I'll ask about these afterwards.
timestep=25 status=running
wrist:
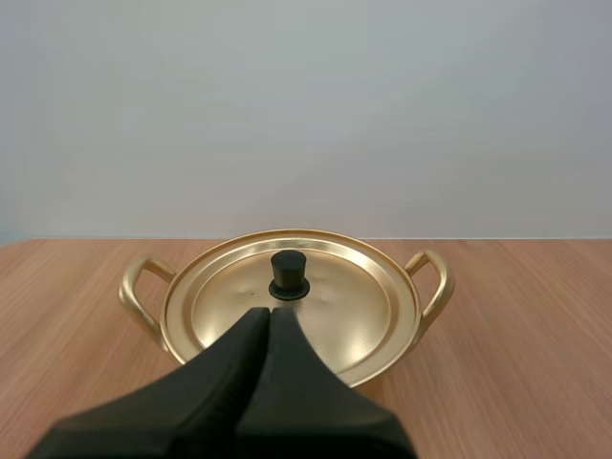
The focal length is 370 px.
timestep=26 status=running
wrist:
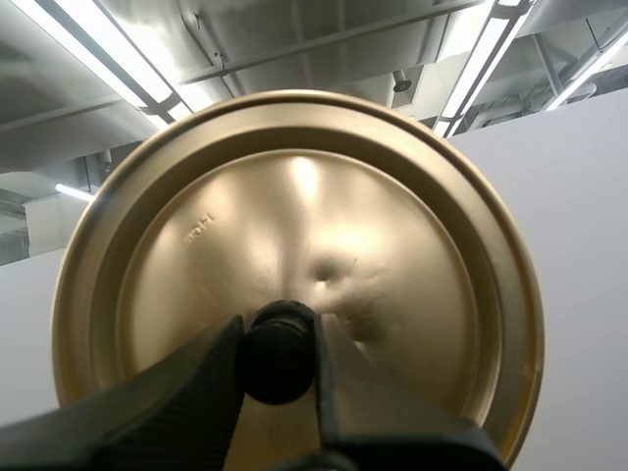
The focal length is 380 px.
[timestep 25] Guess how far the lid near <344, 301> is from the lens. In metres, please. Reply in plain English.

0.246 meters, roughly.

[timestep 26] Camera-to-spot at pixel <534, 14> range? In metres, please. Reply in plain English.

It's roughly 2.203 meters from the lens.

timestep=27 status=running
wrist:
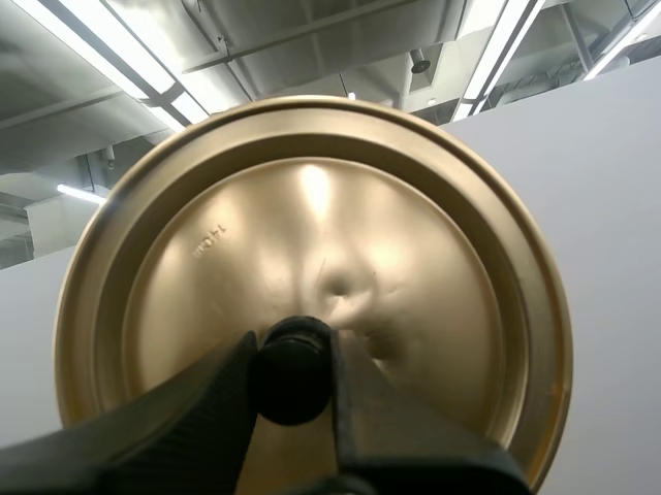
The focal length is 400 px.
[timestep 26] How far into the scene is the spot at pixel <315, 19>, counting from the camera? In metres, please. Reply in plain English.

Close to 1.844 meters.

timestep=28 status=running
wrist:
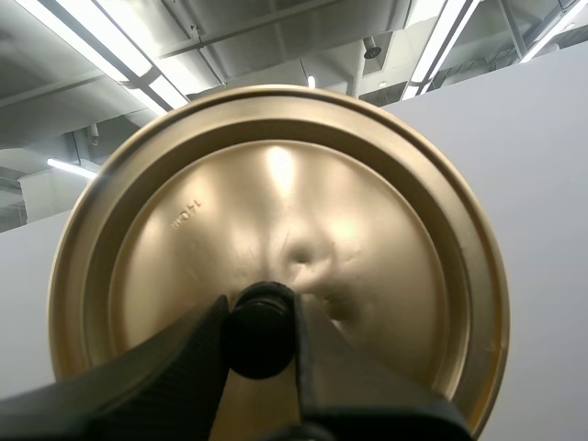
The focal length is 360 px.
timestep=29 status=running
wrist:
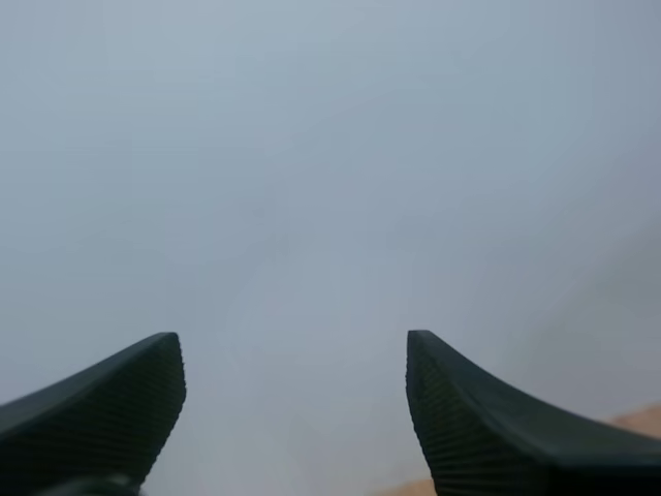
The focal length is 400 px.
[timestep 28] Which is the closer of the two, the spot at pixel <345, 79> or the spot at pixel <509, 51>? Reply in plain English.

The spot at pixel <345, 79>, it seems.

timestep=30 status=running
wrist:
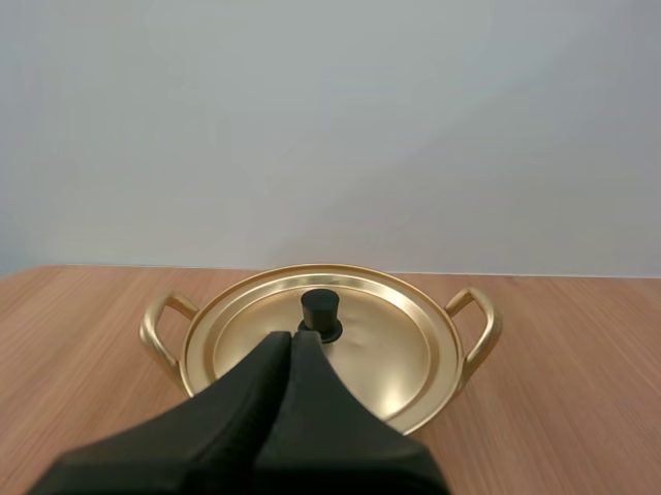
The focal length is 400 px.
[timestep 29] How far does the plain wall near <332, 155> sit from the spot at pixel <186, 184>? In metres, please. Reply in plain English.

~0.084 meters

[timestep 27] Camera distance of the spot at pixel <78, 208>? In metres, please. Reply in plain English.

It's 3.621 meters away.

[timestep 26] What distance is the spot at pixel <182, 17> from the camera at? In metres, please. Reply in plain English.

It's 1.712 meters away.

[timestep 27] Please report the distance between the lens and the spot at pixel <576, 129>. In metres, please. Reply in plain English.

Roughly 0.362 meters.

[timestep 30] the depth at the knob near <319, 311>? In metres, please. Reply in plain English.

Estimated at 0.231 meters.

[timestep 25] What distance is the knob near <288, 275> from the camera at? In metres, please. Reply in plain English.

The depth is 0.233 meters.

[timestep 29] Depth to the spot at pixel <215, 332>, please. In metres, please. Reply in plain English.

Approximately 0.291 meters.

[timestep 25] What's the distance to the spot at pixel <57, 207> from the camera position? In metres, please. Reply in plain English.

0.417 meters, roughly.

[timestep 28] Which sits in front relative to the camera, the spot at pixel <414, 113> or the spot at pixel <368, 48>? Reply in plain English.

The spot at pixel <414, 113>, by the look of it.

